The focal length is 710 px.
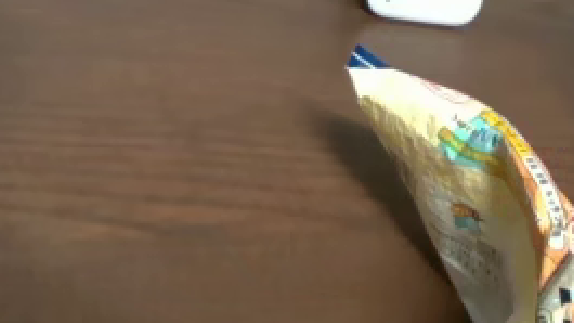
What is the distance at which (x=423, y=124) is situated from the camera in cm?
29.0

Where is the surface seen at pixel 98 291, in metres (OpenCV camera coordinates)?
(-0.074, 0.051, 0.293)

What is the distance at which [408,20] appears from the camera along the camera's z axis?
1.674 feet

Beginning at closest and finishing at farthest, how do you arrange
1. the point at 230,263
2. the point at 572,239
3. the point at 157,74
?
the point at 572,239, the point at 230,263, the point at 157,74

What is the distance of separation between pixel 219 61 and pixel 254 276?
0.548ft

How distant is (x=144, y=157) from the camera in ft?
1.175

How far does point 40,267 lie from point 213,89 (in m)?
0.150

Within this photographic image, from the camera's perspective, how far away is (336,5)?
51.1 centimetres

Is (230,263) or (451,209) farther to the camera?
(230,263)

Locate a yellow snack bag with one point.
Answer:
(533, 298)

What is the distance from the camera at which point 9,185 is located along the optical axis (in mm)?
331

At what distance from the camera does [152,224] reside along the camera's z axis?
32.5 cm

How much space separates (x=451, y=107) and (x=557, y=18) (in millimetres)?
326

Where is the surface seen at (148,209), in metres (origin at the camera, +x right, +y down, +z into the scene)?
(-0.062, 0.021, 0.331)

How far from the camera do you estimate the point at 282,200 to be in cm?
34.9

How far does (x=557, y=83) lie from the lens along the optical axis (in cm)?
47.6

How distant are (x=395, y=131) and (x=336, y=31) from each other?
19.7 centimetres

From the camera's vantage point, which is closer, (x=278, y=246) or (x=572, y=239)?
(x=572, y=239)
